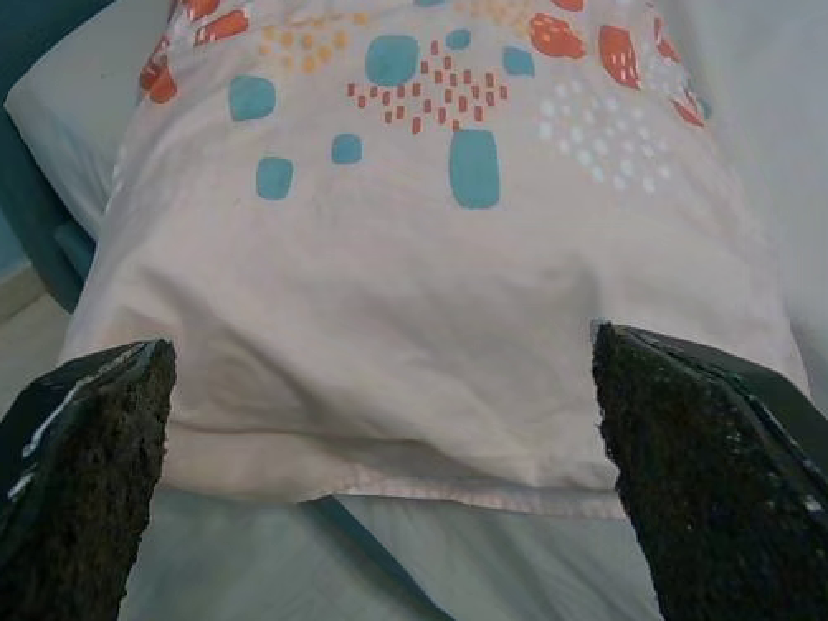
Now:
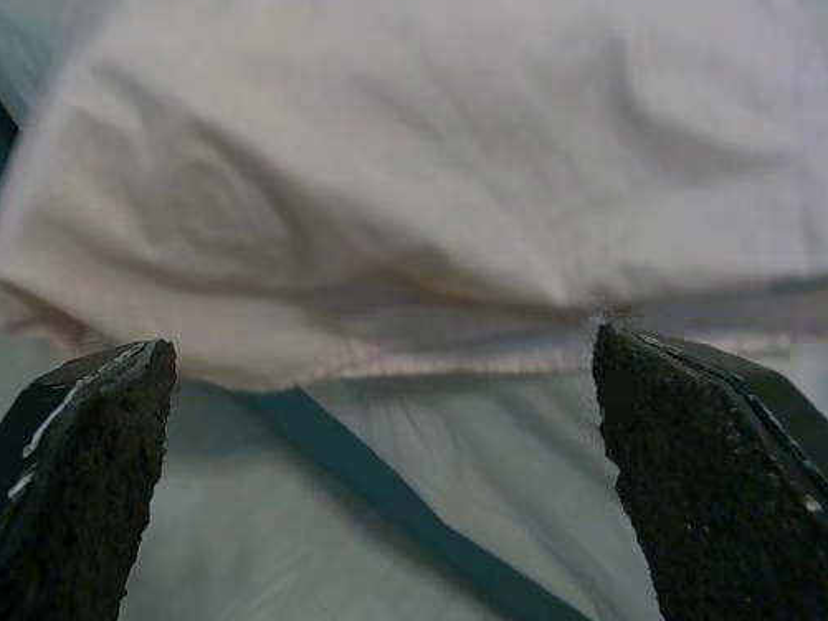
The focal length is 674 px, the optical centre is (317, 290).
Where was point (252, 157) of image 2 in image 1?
[274, 358]
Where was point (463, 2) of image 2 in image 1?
[460, 238]
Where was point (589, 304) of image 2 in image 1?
[558, 486]
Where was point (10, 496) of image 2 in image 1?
on the gripper
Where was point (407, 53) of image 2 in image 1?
[410, 280]
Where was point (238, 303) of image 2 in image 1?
[258, 440]
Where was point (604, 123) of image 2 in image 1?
[576, 342]
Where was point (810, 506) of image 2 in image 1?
on the gripper
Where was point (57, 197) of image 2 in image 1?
hidden
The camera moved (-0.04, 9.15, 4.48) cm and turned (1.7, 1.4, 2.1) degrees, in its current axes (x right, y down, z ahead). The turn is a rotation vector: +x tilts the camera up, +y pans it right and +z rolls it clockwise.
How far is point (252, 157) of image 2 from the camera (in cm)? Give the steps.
In image 1: (274, 358)
Lens distortion: small
Without the rotation = (274, 358) rotated by (-1.7, -1.4, -2.1) degrees = (260, 380)
Parallax in y = 380 - 157 = 223 px
Pixels from centre = 380 - 290 = 90 px
Depth = (focal length * move down - pixels from centre * move ahead) / parallax = (674 * 9.15 - 90 * 4.48) / 223 = (6167.1 - 403.2) / 223 = 5763.9 / 223 = 25.8 cm
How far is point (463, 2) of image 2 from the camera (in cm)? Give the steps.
In image 1: (460, 238)
Lens distortion: small
Without the rotation = (460, 238) rotated by (-1.7, -1.4, -2.1) degrees = (441, 253)
Parallax in y = 253 - 2 = 251 px
Pixels from centre = 253 - 290 = -37 px
Depth = (focal length * move down - pixels from centre * move ahead) / parallax = (674 * 9.15 - (-37) * 4.48) / 251 = (6167.1 - (-165.76)) / 251 = 6332.86 / 251 = 25.2 cm
